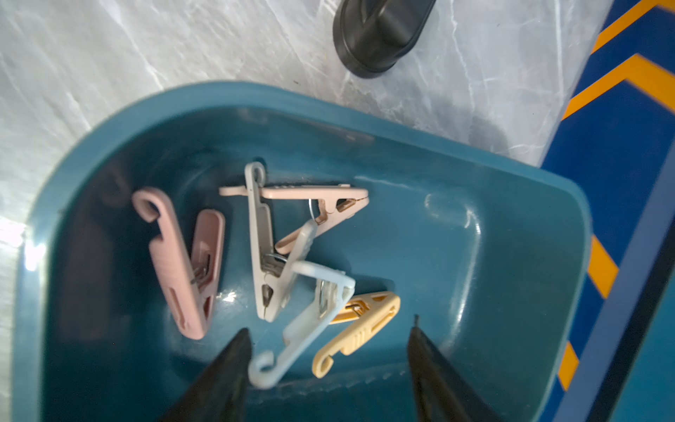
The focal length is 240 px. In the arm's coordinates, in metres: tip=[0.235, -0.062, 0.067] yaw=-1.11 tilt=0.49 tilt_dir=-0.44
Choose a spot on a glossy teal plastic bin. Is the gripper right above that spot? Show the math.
Glossy teal plastic bin: at (475, 227)
Where the gripper would land: (298, 281)
Error right in the picture ≈ 0.145 m
Error up in the picture ≈ 0.020 m
Picture right, in the arm's axes = (cos(yaw), sin(yaw)) = (cos(-1.11), sin(-1.11)) = (0.445, -0.896)
Picture up, in the arm's axes = (-sin(yaw), cos(yaw)) = (0.896, 0.445)
Move = error right × picture right + error up × picture up = 0.145 × (0.445, -0.896) + 0.020 × (0.896, 0.445) = (0.082, -0.121) m
Goal = tip + move = (0.235, -0.062) + (0.082, -0.121) = (0.317, -0.183) m
Length of the move = √(0.082² + (-0.121)²) = 0.146 m
Lined up (within 0.02 m)? 0.146 ≥ 0.02, so no
